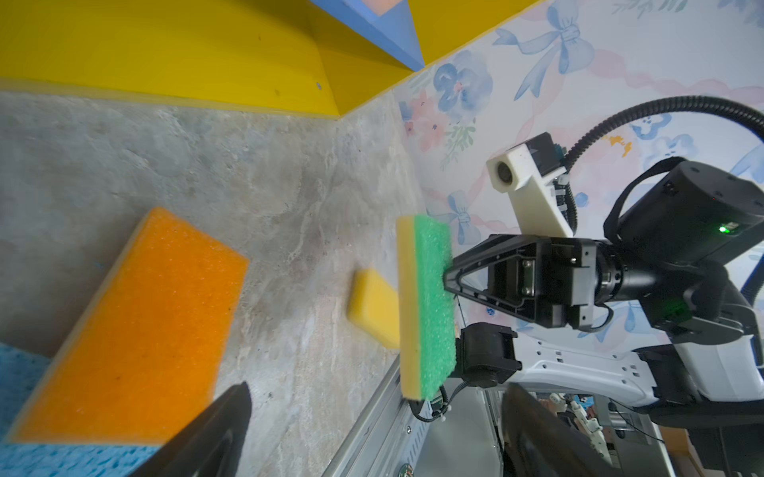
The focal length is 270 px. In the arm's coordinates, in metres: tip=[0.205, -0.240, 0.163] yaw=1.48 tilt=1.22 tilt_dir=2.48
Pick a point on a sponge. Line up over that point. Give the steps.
Sponge: at (428, 333)
Going straight down, the gripper lands at: (198, 393)
Gap right in the image ≈ 0.084 m
Gap up in the image ≈ 0.032 m
Image right, in the arm's axes = (cos(yaw), sin(yaw)) = (cos(1.48), sin(1.48)) = (0.091, 0.996)
Image up, in the arm's axes = (-sin(yaw), cos(yaw)) = (-0.996, 0.091)
Move = gap right × image right + gap up × image up = 0.084 × (0.091, 0.996) + 0.032 × (-0.996, 0.091) = (-0.024, 0.087) m
New position = tip + move = (0.205, -0.240) + (-0.024, 0.087) = (0.181, -0.153) m
Length of the move = √((-0.024)² + 0.087²) = 0.090 m
Lined up before the move (within 0.02 m)? 0.090 ≥ 0.02, so no
